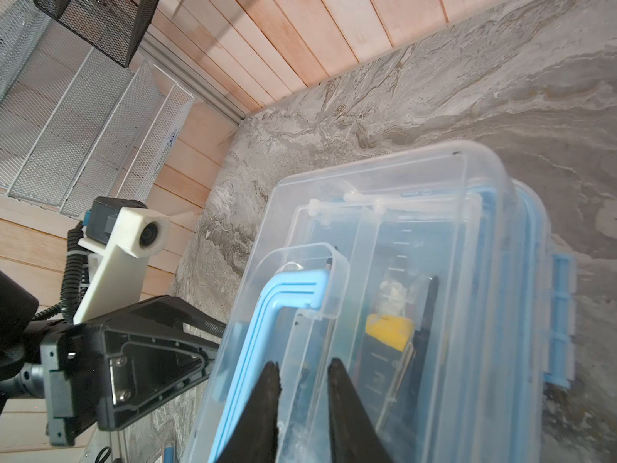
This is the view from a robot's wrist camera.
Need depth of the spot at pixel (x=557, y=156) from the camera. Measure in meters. 0.187 metres
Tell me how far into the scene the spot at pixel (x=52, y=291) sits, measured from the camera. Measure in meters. 0.549 metres
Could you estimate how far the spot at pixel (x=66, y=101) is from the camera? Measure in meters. 0.448 metres
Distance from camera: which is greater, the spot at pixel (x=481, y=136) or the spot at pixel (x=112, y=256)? the spot at pixel (x=481, y=136)
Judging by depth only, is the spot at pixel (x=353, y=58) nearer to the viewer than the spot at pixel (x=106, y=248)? no
